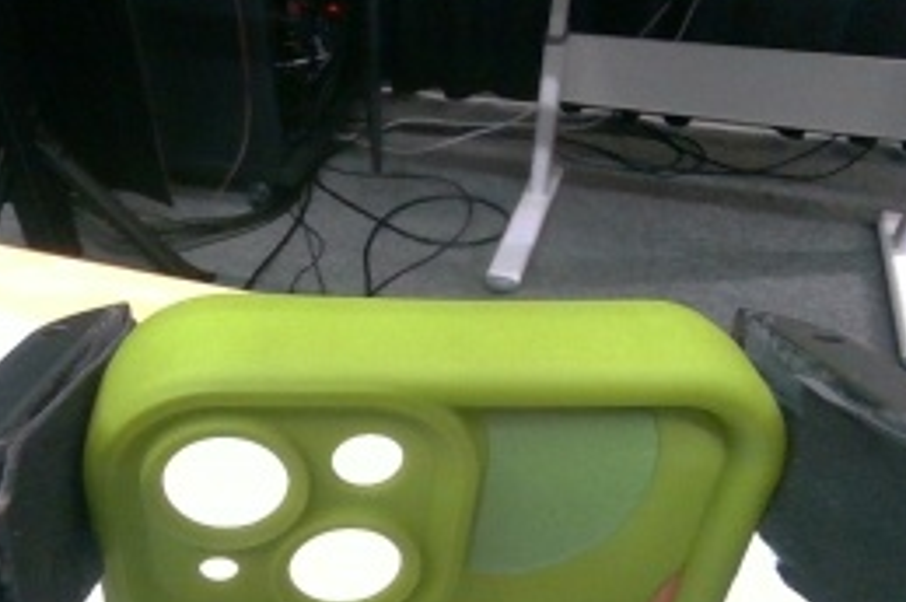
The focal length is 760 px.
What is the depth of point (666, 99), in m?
1.587
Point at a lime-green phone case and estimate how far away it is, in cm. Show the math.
Pixel: (428, 495)
Edge pixels: (92, 512), (760, 512)
Size in pixels = 760 − 92 = 668 px
Real size ≈ 7.0 cm
Distance from the camera = focal length × real size ÷ size in pixels = 760 × 7.0 ÷ 668 = 8.0 cm
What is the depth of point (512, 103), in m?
2.203
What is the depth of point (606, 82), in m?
1.612
